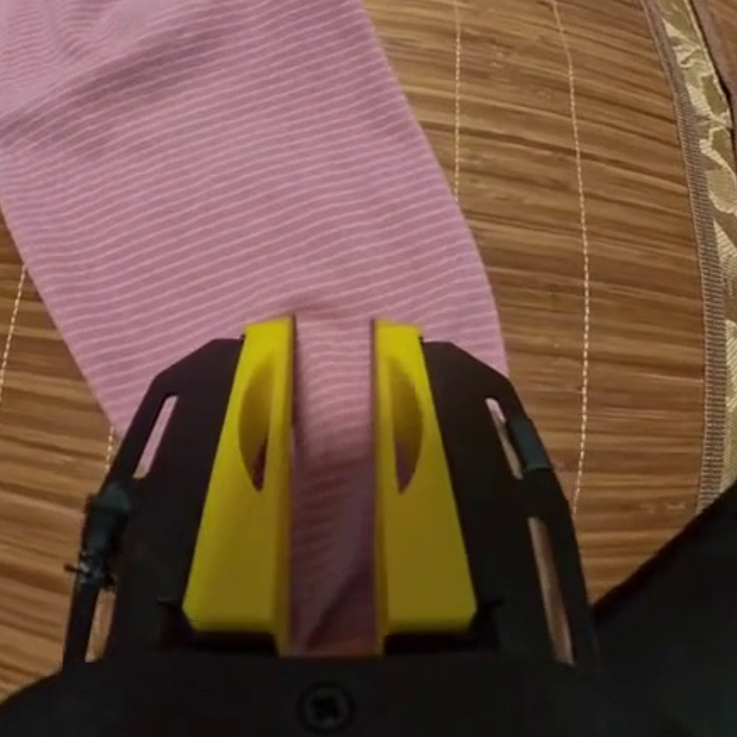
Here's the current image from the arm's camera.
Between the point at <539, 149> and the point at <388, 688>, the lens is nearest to the point at <388, 688>.
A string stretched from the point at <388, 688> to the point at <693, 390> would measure 23.1 cm.
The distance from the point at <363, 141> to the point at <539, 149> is 9.0 cm.
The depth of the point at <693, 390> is 21.0 cm.
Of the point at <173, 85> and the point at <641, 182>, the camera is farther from the point at <641, 182>.
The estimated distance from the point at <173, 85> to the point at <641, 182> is 24.1 cm.
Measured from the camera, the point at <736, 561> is 20.8 cm away.
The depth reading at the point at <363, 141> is 19.4 cm.
